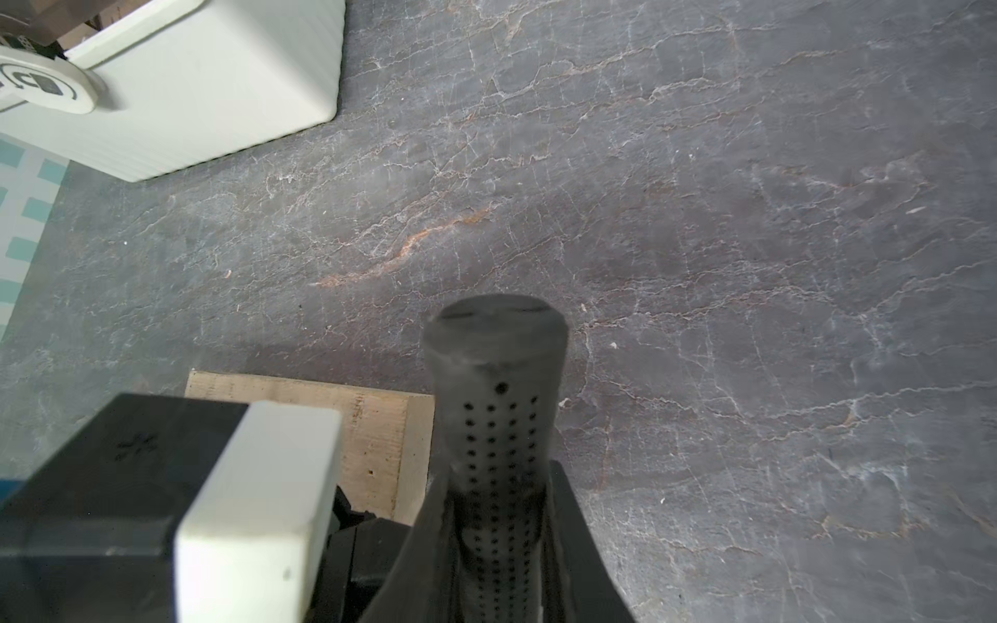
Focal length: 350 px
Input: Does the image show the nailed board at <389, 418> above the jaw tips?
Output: Yes.
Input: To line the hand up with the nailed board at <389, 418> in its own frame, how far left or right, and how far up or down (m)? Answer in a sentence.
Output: The in-plane displacement from the gripper axis to the nailed board at <389, 418> amounts to 0.070 m to the left and 0.072 m down.
